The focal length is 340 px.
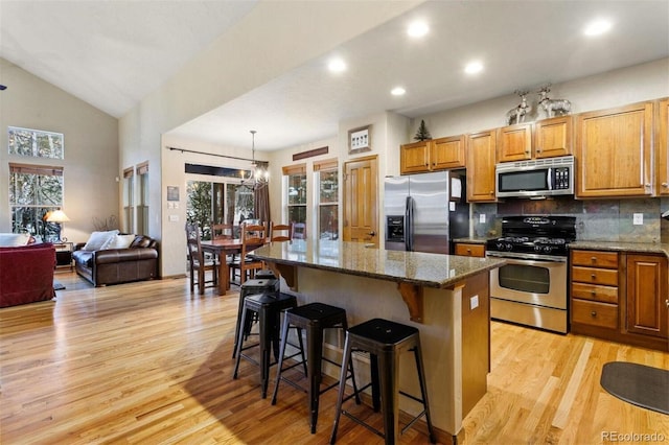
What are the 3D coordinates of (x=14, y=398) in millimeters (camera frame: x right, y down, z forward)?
(-2140, 1177, 2266)

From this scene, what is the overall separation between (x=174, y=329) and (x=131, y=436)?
182cm

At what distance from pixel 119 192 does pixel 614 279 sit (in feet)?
32.0

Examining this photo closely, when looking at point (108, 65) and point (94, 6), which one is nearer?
point (94, 6)

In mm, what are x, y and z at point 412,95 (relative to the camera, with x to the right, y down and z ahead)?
(944, -1539, 4109)

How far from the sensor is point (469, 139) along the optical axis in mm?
4211

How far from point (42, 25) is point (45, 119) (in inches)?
117

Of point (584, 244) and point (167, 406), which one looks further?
point (584, 244)

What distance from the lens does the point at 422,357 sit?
6.07 feet

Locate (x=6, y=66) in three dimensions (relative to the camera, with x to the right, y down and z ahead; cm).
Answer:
(-684, -326, 708)

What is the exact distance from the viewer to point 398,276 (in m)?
1.58

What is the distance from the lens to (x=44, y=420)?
2023 mm

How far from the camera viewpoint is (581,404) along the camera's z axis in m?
2.12

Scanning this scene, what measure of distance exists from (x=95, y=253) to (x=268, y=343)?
4.85 metres

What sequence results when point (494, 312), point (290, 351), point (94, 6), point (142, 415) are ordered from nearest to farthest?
1. point (142, 415)
2. point (290, 351)
3. point (494, 312)
4. point (94, 6)

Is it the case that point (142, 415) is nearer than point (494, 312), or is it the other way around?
point (142, 415)

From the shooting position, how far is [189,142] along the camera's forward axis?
22.0 feet

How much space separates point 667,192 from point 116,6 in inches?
254

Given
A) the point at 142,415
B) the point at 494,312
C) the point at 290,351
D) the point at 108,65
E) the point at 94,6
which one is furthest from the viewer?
the point at 108,65

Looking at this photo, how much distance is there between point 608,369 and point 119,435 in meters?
2.37

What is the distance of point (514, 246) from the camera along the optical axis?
3.61 meters

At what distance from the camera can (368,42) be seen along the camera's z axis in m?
2.91

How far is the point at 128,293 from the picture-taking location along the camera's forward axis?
529 centimetres
